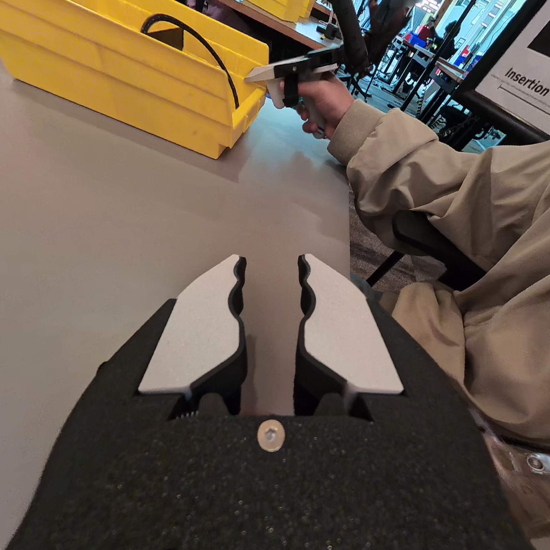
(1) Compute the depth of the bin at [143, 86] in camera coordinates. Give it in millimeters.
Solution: Depth: 262mm.
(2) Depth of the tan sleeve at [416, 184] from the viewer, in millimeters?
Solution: It's about 347mm away.
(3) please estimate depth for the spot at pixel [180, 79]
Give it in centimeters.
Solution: Roughly 24.7cm.
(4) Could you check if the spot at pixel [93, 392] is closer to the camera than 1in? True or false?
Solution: false
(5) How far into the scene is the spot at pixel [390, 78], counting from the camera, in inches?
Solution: The depth is 195.5in.
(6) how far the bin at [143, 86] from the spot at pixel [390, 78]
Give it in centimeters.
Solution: It's about 672.3cm.
